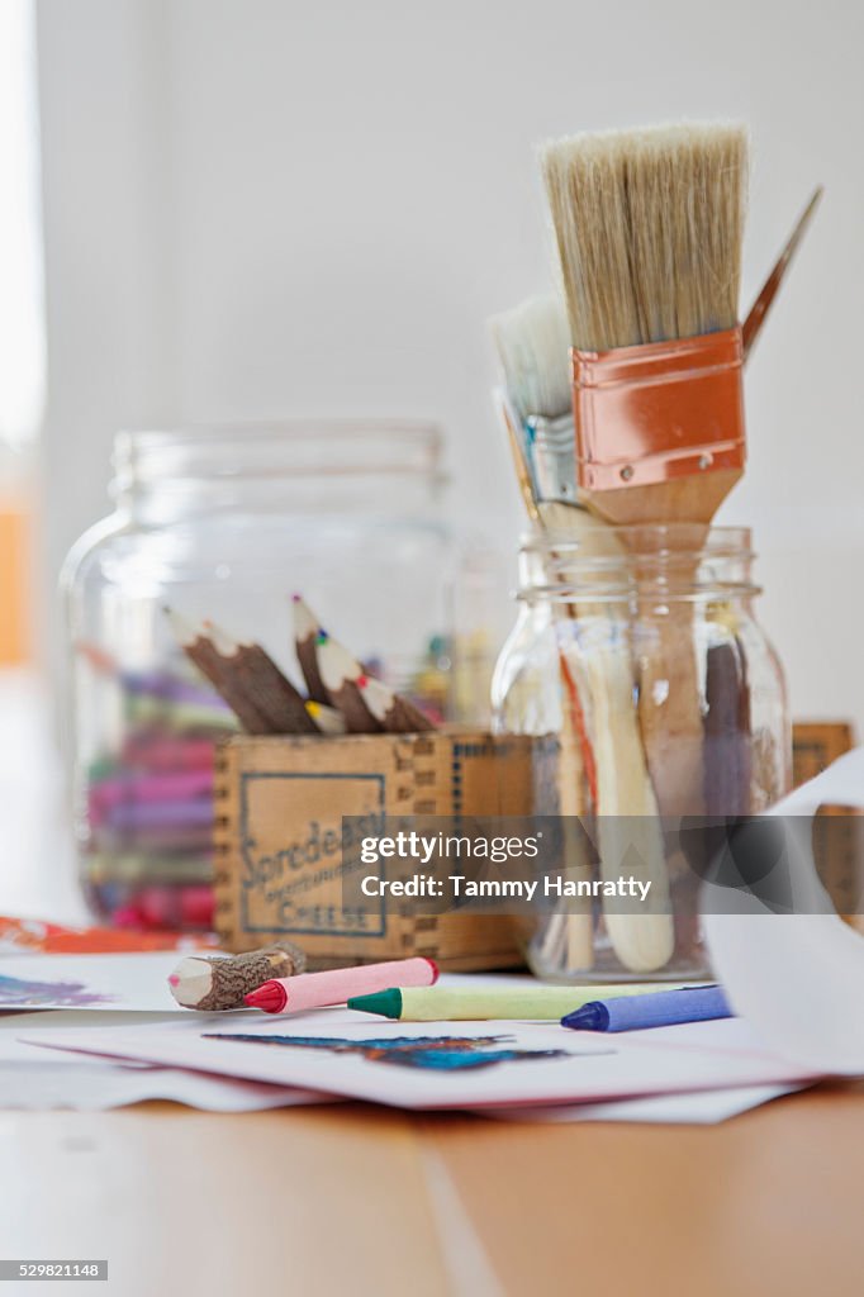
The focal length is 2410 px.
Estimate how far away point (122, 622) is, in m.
0.872
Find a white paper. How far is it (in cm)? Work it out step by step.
Location: (450, 1087)
Opposite edges: (22, 1035), (807, 1074)
Span in pixels = sqrt((807 - 22)**2 + (1074 - 1035)**2) = 786 px
Actual span ~ 18.2 cm
Depth = focal length * actual span / span in pixels = 2410 * 18.2 / 786 = 55.8 cm
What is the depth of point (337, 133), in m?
1.158
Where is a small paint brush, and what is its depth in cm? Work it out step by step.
Location: (609, 652)
Opposite edges: (532, 300), (636, 969)
Span in pixels = sqrt((636 - 532)**2 + (969 - 300)**2) = 677 px
Actual span ~ 18.8 cm
Depth = focal length * actual span / span in pixels = 2410 * 18.8 / 677 = 66.9 cm
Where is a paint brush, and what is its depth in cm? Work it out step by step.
Location: (656, 379)
Opposite edges: (646, 129), (678, 809)
Span in pixels = sqrt((678 - 646)**2 + (809 - 129)**2) = 681 px
Actual span ~ 18.2 cm
Depth = focal length * actual span / span in pixels = 2410 * 18.2 / 681 = 64.4 cm
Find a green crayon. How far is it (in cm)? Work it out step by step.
Location: (493, 1001)
Opposite edges: (350, 1008), (680, 984)
Span in pixels = sqrt((680 - 350)**2 + (1008 - 984)**2) = 331 px
Actual span ~ 8.3 cm
Depth = focal length * actual span / span in pixels = 2410 * 8.3 / 331 = 60.4 cm
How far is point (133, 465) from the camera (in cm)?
90.3
